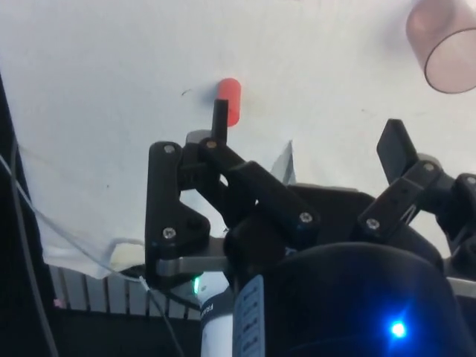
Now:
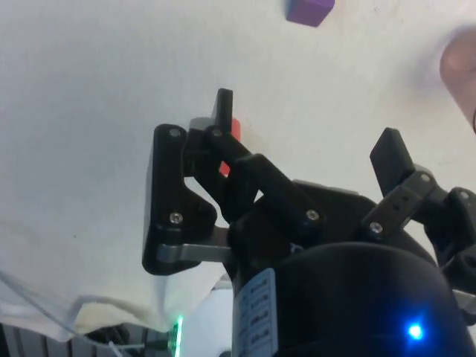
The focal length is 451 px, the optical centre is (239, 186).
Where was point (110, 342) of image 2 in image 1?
[140, 277]
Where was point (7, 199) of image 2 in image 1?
[51, 155]
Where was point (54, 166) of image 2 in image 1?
[88, 125]
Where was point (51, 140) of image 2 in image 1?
[85, 103]
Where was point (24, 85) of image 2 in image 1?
[61, 57]
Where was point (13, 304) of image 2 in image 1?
[57, 246]
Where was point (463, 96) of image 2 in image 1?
[419, 53]
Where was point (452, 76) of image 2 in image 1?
[414, 36]
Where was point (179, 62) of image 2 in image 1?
[186, 32]
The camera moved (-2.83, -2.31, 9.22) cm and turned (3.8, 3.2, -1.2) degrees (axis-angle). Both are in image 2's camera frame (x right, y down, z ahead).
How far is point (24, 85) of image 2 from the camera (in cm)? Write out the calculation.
Same point in image 1: (61, 57)
Lens distortion: small
Without the rotation = (61, 57) rotated by (-3.8, -3.2, 1.2) degrees = (37, 82)
Shift in x = 37 - 24 = 13 px
Pixels from centre = 37 - 239 = -202 px
Depth = (focal length × move right - pixels from centre × move ahead) / shift = (451 × (-2.83) - (-202) × 9.22) / 13 = (-1276.33 - (-1862.44)) / 13 = 586.11 / 13 = 45.1 cm
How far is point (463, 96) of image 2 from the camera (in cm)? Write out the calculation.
Same point in image 1: (419, 53)
Lens distortion: small
Without the rotation = (419, 53) rotated by (-3.8, -3.2, 1.2) degrees = (390, 91)
Shift in x = 390 - 463 = -73 px
Pixels from centre = 390 - 239 = 151 px
Depth = (focal length × move right - pixels from centre × move ahead) / shift = (451 × (-2.83) - 151 × 9.22) / (-73) = (-1276.33 - 1392.22) / (-73) = -2668.55 / (-73) = 36.6 cm
